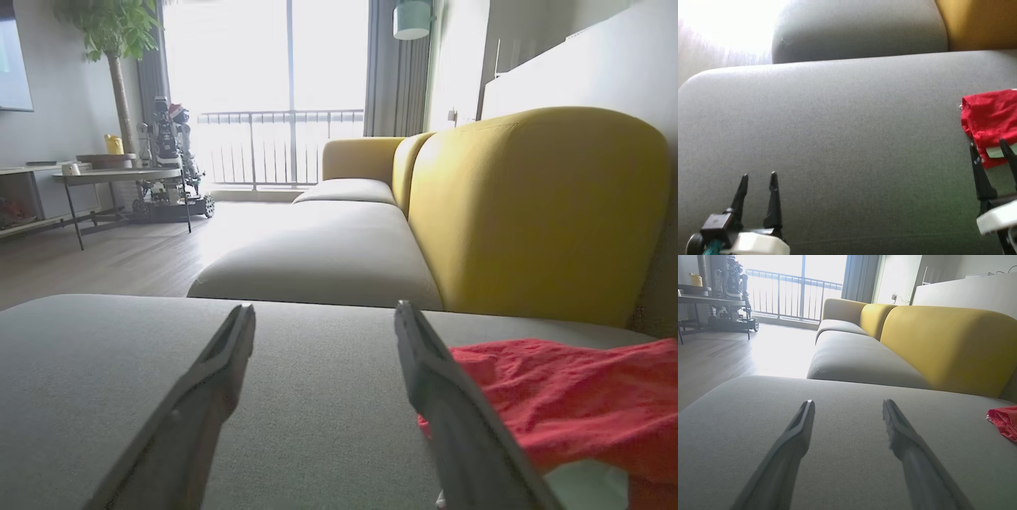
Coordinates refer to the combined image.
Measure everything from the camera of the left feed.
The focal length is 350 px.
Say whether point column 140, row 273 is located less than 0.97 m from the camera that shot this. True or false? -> false
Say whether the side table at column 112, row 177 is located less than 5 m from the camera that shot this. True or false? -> true
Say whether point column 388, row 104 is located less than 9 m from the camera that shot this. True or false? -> true
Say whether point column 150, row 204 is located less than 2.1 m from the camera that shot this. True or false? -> false
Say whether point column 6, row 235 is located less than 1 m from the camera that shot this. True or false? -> false
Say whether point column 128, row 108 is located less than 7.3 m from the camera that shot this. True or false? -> true
